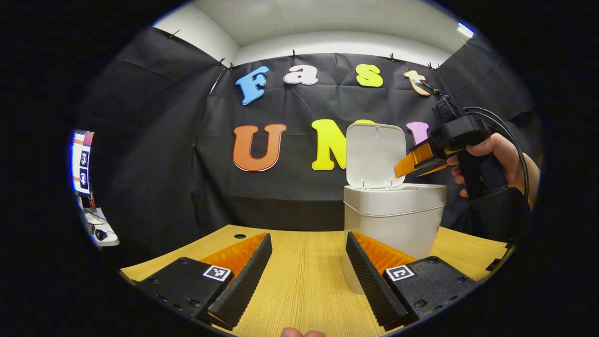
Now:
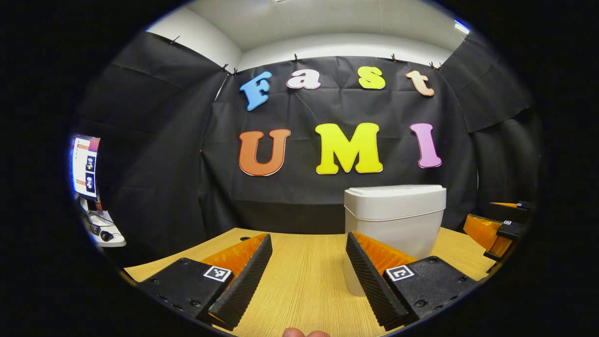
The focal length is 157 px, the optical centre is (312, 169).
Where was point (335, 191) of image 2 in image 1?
[331, 187]
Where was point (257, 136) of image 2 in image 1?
[252, 130]
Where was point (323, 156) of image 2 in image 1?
[319, 151]
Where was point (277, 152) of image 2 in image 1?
[272, 147]
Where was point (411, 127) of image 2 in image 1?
[408, 125]
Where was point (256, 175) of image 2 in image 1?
[250, 170]
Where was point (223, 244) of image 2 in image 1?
[219, 242]
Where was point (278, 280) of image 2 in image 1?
[276, 278]
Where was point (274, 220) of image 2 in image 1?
[269, 216]
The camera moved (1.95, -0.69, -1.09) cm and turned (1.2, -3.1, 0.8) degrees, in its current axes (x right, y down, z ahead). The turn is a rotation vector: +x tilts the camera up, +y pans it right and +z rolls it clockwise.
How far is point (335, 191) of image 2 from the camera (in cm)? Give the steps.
In image 1: (331, 187)
Lens distortion: small
With the camera's turn undone = (331, 187) rotated by (-1.2, 3.1, -0.8) degrees = (340, 190)
Shift in x = 340 - 335 = 5 px, too small to triangulate
Depth by eye ≈ 73.8 cm
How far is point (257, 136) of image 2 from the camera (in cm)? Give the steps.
In image 1: (252, 130)
Lens distortion: too large to triangulate
Depth by eye ≈ 81.3 cm
